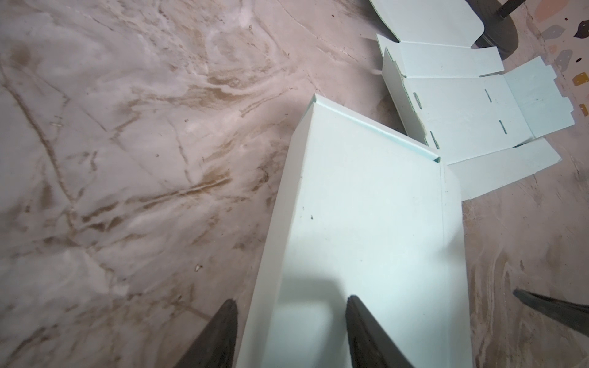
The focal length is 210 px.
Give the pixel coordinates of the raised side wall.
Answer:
[284,223]

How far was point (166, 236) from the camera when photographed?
0.12 m

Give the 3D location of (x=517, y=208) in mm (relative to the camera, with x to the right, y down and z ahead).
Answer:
(267, 16, 243)

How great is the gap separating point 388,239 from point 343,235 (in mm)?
29

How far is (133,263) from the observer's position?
0.11 m

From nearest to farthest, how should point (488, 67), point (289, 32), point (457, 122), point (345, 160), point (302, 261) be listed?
point (302, 261) → point (345, 160) → point (289, 32) → point (457, 122) → point (488, 67)

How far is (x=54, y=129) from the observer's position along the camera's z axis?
114 mm

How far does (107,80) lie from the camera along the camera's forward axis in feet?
0.42

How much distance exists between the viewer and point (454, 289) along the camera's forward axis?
121 millimetres

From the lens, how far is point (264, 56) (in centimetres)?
17.5

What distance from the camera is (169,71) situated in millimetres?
144

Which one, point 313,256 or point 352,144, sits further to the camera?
point 352,144

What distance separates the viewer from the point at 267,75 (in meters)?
0.17

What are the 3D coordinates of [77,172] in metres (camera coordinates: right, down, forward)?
(-0.116, -0.011, 0.113)

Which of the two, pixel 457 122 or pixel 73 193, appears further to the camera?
pixel 457 122

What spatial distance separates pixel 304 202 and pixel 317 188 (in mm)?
11

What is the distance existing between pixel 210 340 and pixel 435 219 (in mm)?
137

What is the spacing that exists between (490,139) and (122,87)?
367mm
